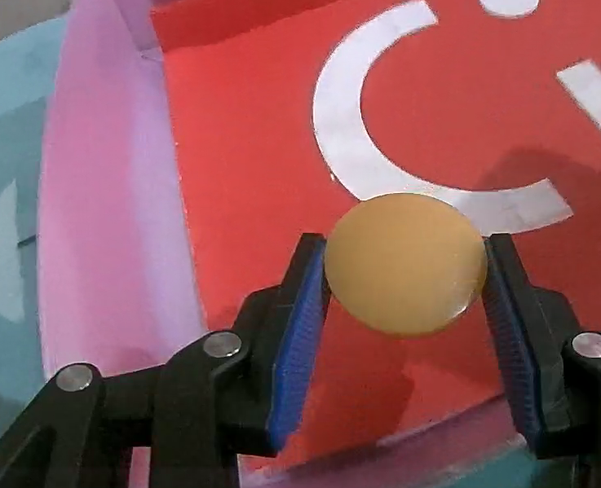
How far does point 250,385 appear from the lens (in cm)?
8.0

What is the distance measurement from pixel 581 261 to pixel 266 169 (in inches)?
4.88

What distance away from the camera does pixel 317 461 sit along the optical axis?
0.475ft

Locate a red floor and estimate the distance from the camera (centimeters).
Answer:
[251, 144], 20.7 centimeters

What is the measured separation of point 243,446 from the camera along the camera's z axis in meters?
0.074

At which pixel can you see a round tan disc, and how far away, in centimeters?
(405, 265), 11.3 centimeters

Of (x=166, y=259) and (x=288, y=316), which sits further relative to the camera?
(x=166, y=259)

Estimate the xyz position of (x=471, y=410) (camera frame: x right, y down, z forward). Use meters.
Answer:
(0.048, 0.053, 0.142)

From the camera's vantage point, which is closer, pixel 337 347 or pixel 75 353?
pixel 75 353

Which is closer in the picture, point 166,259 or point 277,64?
point 166,259

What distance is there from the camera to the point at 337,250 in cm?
11.6

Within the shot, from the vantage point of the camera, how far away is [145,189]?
0.635 feet

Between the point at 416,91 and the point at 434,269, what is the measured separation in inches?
4.63

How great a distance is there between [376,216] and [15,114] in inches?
9.23

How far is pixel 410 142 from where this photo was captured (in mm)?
193

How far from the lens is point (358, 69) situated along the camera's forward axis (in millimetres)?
213

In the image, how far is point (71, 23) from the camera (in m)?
0.162

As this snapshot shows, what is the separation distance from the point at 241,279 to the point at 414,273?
8.2cm

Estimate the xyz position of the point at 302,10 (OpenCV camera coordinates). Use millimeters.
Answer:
(-1, -116, 233)
